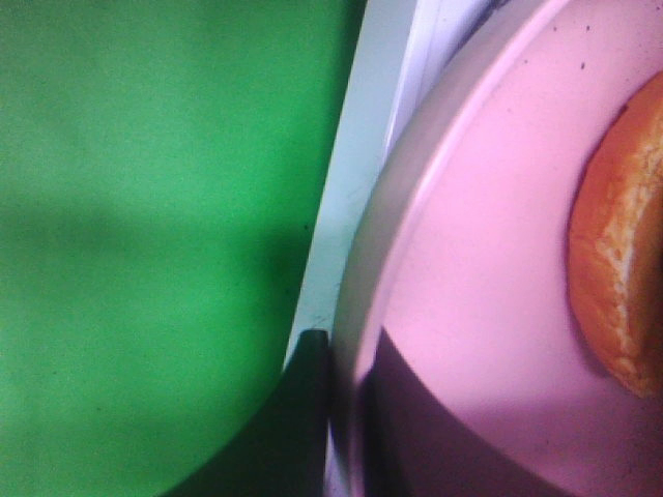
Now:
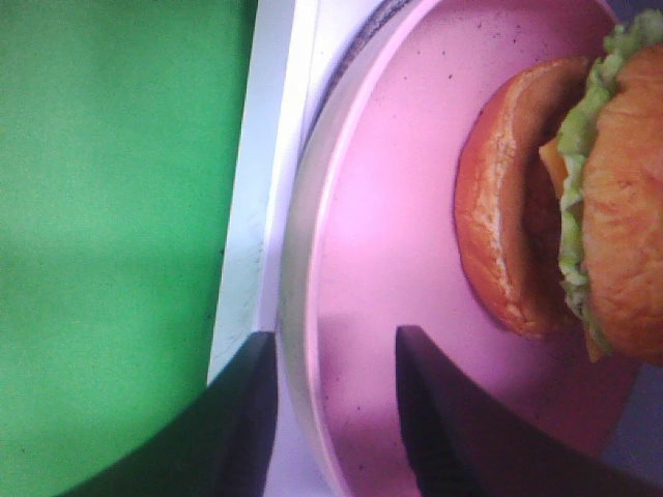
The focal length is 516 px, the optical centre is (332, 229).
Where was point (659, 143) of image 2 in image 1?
out of view
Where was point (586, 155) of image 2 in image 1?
out of view
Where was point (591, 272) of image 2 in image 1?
out of view
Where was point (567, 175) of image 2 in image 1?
out of view
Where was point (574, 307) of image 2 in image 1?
out of view
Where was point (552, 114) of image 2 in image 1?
out of view
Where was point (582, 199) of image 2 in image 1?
out of view
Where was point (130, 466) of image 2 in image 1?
on the gripper
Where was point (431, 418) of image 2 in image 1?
on the gripper
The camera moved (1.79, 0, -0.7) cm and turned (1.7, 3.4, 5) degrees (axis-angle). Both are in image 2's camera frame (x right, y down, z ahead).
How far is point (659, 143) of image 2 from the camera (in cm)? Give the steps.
Match in image 1: out of view, so can't triangulate
Depth by eye ≈ 13.0 cm
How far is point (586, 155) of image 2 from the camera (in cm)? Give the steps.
Match in image 1: out of view, so can't triangulate
Depth by eye ≈ 14.5 cm
